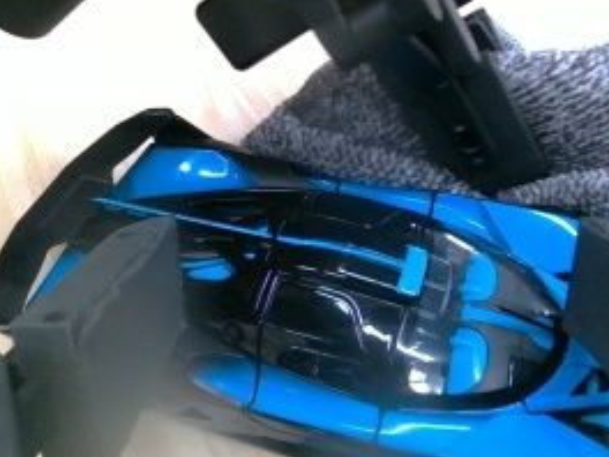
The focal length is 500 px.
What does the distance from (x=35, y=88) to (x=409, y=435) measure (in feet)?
0.649

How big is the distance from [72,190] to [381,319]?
79mm

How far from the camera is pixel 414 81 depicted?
10.3 cm

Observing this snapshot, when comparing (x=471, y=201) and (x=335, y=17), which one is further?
(x=471, y=201)

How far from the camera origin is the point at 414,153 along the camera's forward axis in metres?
0.123

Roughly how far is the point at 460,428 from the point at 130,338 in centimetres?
5.7

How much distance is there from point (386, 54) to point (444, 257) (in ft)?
0.140

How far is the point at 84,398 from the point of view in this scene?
0.205 feet

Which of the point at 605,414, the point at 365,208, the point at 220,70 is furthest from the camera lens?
the point at 220,70

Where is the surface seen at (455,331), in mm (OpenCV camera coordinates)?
(29, 20, 94)

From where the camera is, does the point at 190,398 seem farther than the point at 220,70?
No

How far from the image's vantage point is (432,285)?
0.320 ft

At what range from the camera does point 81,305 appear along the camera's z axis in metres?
0.064

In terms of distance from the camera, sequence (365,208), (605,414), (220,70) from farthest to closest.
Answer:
(220,70) > (365,208) > (605,414)

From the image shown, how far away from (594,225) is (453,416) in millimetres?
41

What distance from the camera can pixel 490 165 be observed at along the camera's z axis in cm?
11.7

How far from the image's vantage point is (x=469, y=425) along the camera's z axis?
0.086 metres

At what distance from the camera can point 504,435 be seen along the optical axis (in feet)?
0.279

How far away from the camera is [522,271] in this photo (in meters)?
0.104

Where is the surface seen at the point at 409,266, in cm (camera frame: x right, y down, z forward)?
(2.1, 0.7, 9.8)

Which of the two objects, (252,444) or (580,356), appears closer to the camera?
(580,356)

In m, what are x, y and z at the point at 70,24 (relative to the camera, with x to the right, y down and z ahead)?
(-0.110, -0.096, 0.238)

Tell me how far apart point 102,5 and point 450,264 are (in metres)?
0.227
